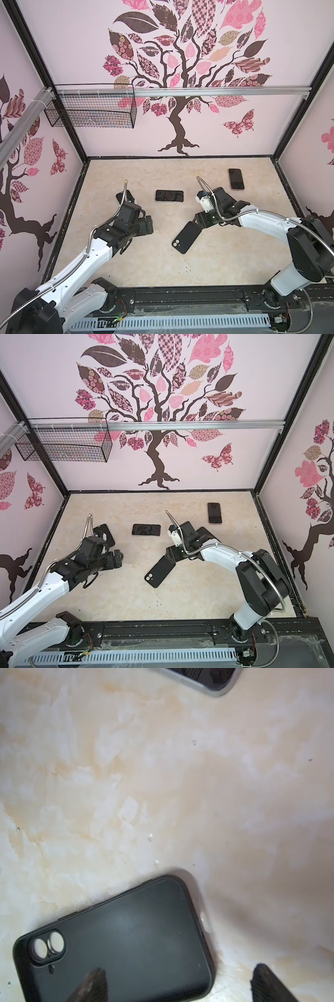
Fingertips to the phone case at (121, 955): how far? Answer in inches. Round it. Answer: roughly 3 inches
